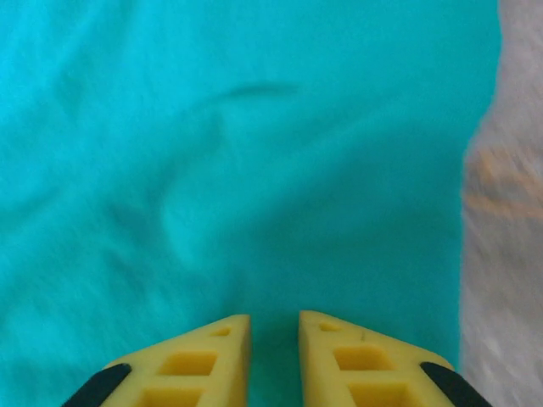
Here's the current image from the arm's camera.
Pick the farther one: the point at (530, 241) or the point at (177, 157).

The point at (177, 157)

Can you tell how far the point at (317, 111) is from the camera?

3.8 in

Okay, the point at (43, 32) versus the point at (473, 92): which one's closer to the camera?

The point at (473, 92)

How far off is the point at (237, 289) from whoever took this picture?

3.9 in

